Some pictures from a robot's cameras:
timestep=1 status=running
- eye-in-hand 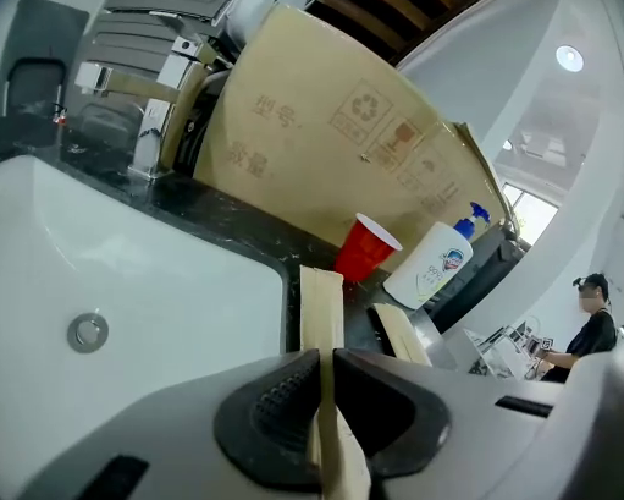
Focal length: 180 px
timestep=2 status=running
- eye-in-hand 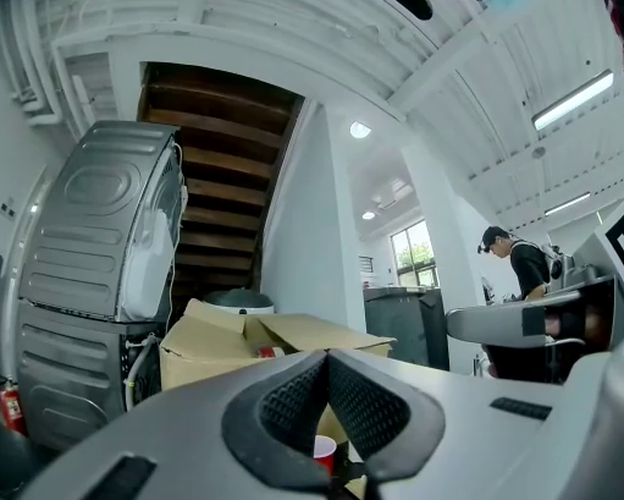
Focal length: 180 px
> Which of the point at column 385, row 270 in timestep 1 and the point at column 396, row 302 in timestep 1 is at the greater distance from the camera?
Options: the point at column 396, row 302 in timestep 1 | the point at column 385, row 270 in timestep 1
the point at column 385, row 270 in timestep 1
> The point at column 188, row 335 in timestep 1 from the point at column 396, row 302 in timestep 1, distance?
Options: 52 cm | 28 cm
28 cm
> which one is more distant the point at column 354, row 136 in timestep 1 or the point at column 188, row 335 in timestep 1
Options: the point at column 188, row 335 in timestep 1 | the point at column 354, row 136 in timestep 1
the point at column 354, row 136 in timestep 1
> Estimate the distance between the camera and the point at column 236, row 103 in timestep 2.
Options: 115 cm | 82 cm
115 cm
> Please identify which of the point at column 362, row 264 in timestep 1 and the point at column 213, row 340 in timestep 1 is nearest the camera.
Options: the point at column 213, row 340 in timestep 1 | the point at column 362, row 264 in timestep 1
the point at column 213, row 340 in timestep 1
